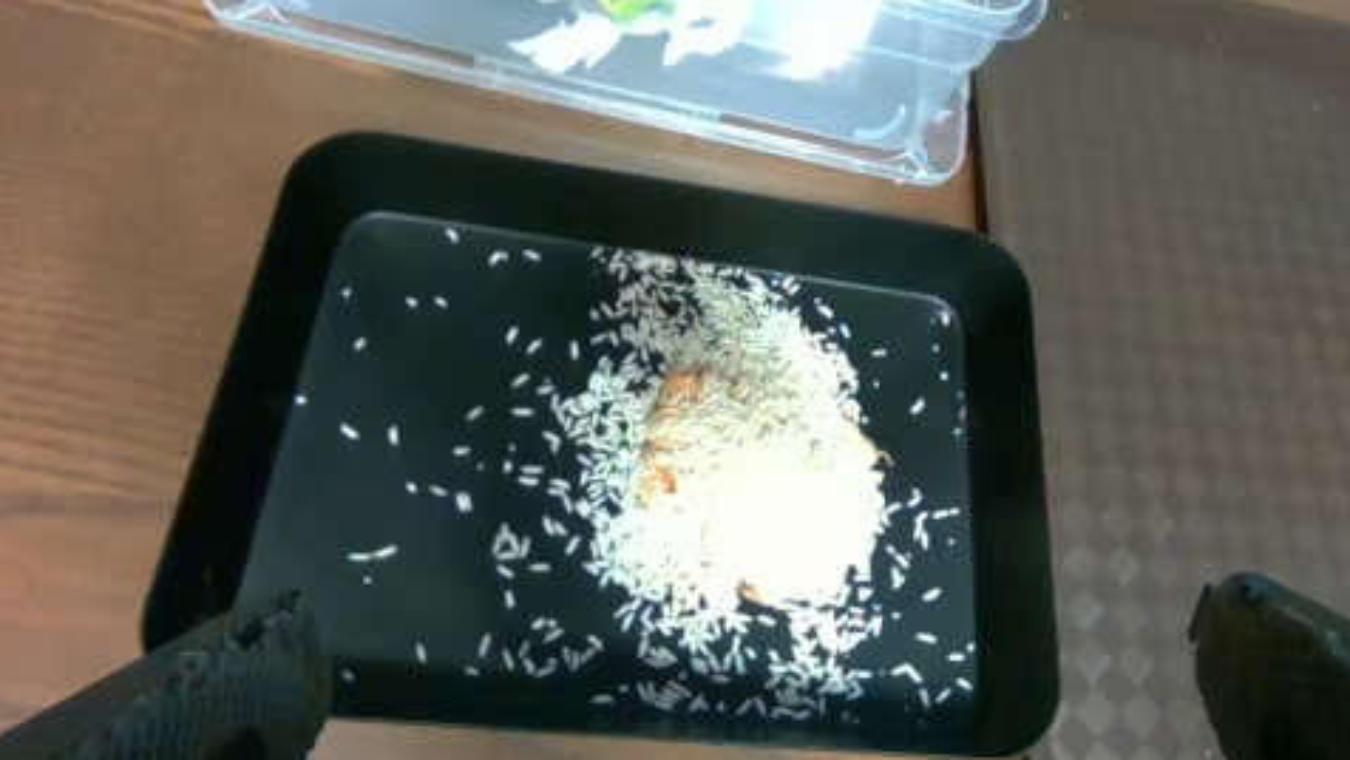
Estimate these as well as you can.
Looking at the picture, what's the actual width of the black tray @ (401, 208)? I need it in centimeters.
It measures about 19.0 cm.
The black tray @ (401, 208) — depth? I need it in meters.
0.349 m, roughly.
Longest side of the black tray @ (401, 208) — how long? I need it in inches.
I'd put the black tray @ (401, 208) at 10.9 in.
